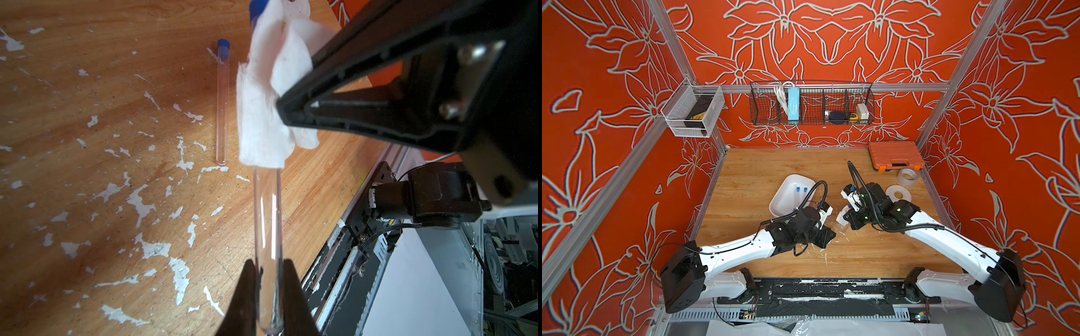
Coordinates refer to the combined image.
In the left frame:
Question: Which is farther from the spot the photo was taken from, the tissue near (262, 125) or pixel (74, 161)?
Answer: Pixel (74, 161)

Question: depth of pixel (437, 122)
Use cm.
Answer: ~7.9 cm

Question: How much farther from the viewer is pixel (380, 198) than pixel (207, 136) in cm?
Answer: ~12.6 cm

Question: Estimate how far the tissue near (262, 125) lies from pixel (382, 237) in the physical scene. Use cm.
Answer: ~38.3 cm

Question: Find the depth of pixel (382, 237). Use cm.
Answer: ~36.7 cm

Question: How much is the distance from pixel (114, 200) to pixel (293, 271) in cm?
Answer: ~17.0 cm

